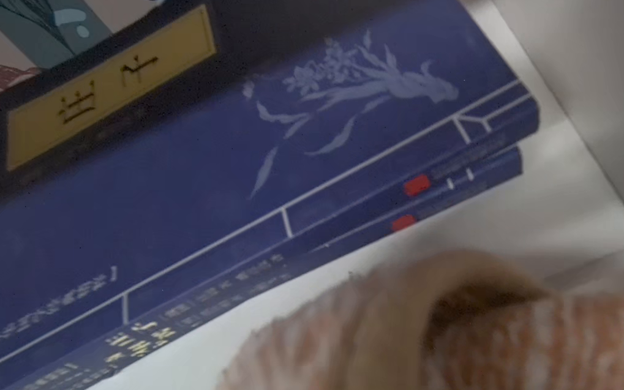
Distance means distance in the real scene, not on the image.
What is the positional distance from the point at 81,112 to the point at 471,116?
0.153m

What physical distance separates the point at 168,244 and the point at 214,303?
0.022m

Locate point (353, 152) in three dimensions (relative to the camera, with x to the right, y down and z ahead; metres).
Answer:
(0.012, -0.010, 0.117)

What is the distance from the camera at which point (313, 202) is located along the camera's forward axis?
115 millimetres

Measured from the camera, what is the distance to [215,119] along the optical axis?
149mm

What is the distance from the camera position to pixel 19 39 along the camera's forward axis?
48.5cm

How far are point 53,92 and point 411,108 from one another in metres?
0.161

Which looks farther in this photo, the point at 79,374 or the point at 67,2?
the point at 67,2

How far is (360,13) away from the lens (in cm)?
14.4

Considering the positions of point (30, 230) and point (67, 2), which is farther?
point (67, 2)

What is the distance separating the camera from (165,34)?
18.9 centimetres

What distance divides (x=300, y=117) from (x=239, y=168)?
0.023m

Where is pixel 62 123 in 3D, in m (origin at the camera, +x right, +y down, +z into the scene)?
(-0.095, -0.024, 0.189)

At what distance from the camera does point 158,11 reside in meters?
0.201

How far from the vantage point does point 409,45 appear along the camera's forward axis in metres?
0.128

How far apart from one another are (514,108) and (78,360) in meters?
0.137

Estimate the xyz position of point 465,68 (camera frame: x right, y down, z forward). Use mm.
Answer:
(43, -32, 115)

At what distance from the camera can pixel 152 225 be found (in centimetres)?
13.8

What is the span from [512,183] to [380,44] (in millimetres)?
57

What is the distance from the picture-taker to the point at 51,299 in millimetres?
141

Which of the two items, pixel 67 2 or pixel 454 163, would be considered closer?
pixel 454 163

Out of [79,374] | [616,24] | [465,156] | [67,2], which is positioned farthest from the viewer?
[67,2]

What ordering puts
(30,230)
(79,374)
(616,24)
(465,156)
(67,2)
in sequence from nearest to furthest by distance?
(616,24) < (465,156) < (79,374) < (30,230) < (67,2)
